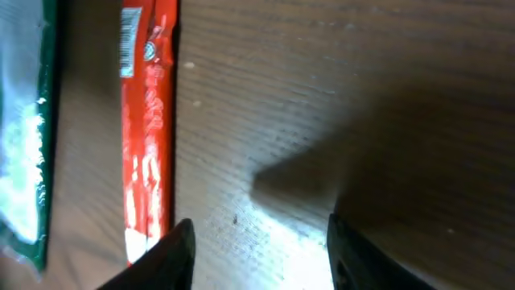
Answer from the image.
<question>Which horizontal direction in the camera image points from the red packet @ (149, 15) toward the green packet @ (27, 15): right or left?</question>
<answer>left</answer>
<question>If the red packet @ (149, 15) slid steadily rightward across the picture while the green packet @ (27, 15) stayed put, would their side-to-side gap shrink at first?</question>
<answer>no</answer>
